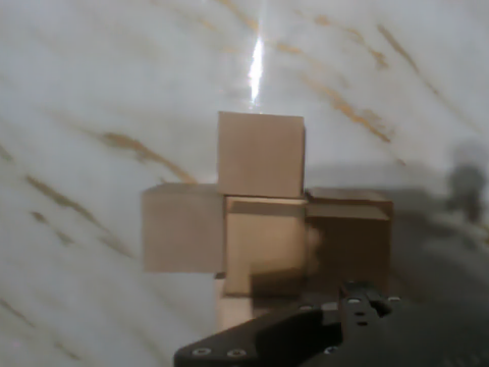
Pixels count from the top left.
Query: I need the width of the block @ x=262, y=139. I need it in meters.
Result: Roughly 0.059 m.
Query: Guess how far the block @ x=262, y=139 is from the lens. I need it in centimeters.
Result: Roughly 31.5 cm.
